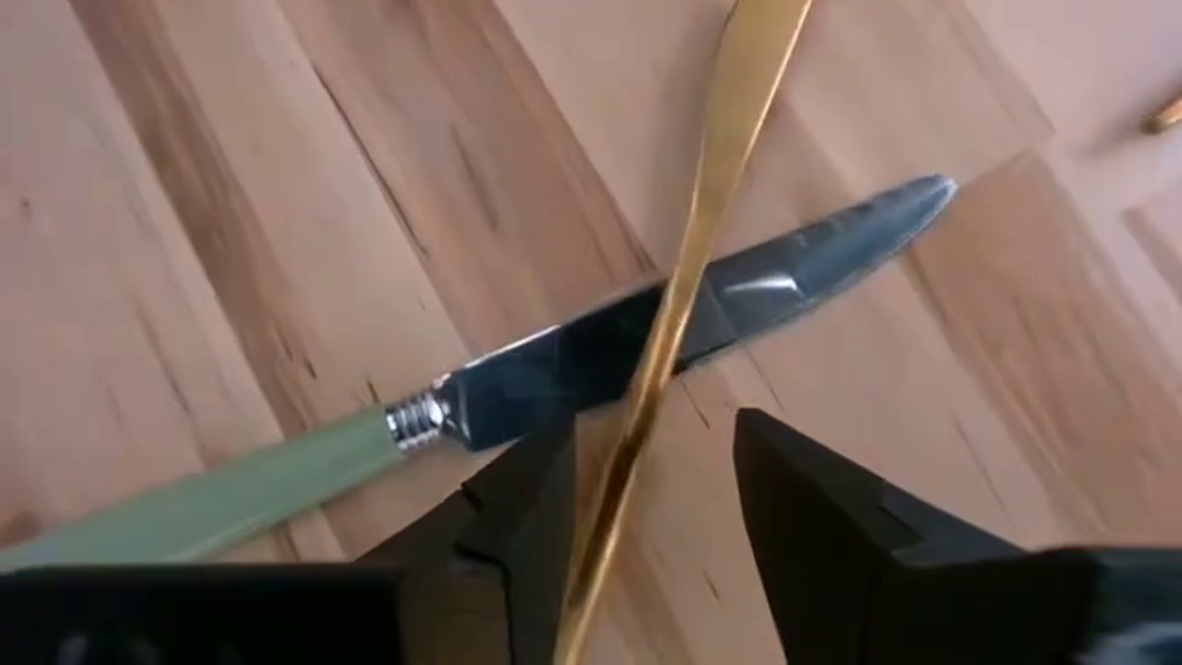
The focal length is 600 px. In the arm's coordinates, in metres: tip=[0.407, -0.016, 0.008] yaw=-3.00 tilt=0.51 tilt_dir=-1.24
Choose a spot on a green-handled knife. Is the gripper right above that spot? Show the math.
Green-handled knife: pixel (610, 377)
Going straight down, the gripper lands at: (661, 432)
Error right in the picture ≈ -0.010 m
Error up in the picture ≈ 0.012 m
Picture right, in the arm's axes = (cos(yaw), sin(yaw)) = (cos(-3.00), sin(-3.00)) = (-0.990, -0.141)
Picture up, in the arm's axes = (-sin(yaw), cos(yaw)) = (0.141, -0.990)
Move = error right × picture right + error up × picture up = -0.010 × (-0.990, -0.141) + 0.012 × (0.141, -0.990) = (0.012, -0.010) m
New position = tip + move = (0.407, -0.016) + (0.012, -0.010) = (0.419, -0.026) m
Length of the move = √(0.012² + (-0.010)²) = 0.016 m
Lined up (within 0.02 m)? 0.016 < 0.02, so yes
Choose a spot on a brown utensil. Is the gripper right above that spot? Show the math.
Brown utensil: pixel (693, 278)
Going straight down, the gripper lands at: (661, 432)
Error right in the picture ≈ 0.007 m
Error up in the picture ≈ 0.032 m
Picture right, in the arm's axes = (cos(yaw), sin(yaw)) = (cos(-3.00), sin(-3.00)) = (-0.990, -0.141)
Picture up, in the arm's axes = (-sin(yaw), cos(yaw)) = (0.141, -0.990)
Move = error right × picture right + error up × picture up = 0.007 × (-0.990, -0.141) + 0.032 × (0.141, -0.990) = (-0.002, -0.033) m
New position = tip + move = (0.407, -0.016) + (-0.002, -0.033) = (0.405, -0.049) m
Length of the move = √((-0.002)² + (-0.033)²) = 0.033 m
Lined up (within 0.02 m)? 0.033 ≥ 0.02, so no
